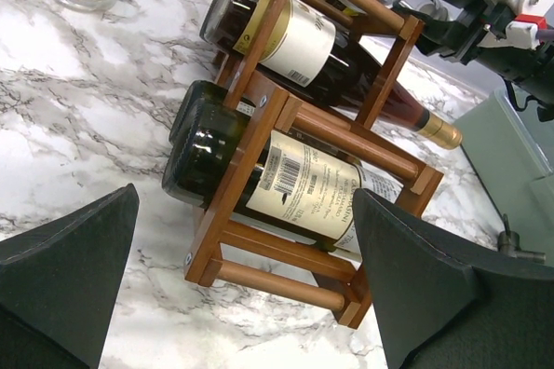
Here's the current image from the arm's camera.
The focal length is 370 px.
1. hand left of the dark bottle at (325, 68)?
yes
2. which way from the wine rack at (342, 292) are the jaws in the image, right or left?
left
3. In the image, is the wine rack at (342, 292) up or down from the dark bottle at (325, 68)?
down
